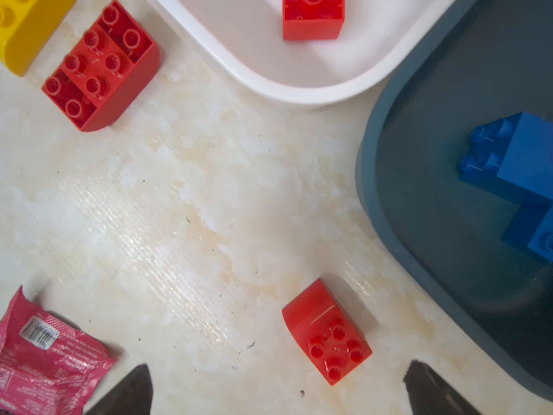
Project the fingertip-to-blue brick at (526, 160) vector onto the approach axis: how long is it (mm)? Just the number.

73

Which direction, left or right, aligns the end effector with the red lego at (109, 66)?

left

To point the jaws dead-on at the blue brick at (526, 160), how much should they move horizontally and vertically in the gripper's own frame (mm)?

right 122; up 48

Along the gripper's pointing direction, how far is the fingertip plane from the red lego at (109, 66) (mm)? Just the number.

117

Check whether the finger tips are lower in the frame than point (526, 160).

yes

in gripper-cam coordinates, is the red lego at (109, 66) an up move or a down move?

up

